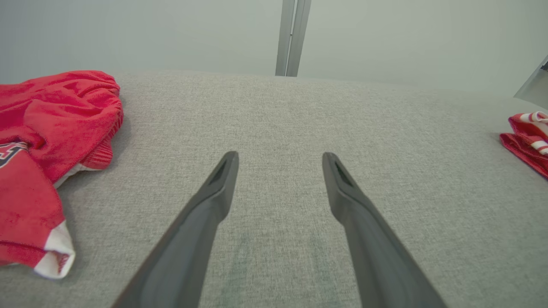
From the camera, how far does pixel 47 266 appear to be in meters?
0.105

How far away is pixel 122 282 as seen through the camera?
11.6cm

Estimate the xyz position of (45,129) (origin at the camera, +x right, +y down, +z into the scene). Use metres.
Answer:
(-0.163, -0.012, 0.140)

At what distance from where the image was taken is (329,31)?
0.605m

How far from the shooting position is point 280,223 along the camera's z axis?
152 millimetres

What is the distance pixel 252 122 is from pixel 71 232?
0.576 ft

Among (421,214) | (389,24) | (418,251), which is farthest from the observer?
(389,24)

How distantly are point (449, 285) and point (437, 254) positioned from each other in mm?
20

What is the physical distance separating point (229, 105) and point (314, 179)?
0.146m

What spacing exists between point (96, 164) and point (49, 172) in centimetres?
2.9

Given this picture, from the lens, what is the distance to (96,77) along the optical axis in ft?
0.756

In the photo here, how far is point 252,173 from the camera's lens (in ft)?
0.601

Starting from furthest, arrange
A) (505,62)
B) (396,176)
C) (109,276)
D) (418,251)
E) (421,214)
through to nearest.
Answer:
(505,62), (396,176), (421,214), (418,251), (109,276)

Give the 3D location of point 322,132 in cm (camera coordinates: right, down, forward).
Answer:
(5.5, -1.6, 23.5)

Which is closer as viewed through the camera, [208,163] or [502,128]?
[208,163]

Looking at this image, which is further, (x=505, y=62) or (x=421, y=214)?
(x=505, y=62)

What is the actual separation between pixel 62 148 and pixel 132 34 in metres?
0.577

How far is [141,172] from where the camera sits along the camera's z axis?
173 mm

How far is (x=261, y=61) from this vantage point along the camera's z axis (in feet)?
2.120

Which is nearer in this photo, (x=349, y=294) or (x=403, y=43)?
(x=349, y=294)

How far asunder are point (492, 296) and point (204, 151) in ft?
0.808

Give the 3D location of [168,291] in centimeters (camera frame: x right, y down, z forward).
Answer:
(-2.7, 3.8, 5.2)

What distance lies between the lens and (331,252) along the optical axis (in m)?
0.141
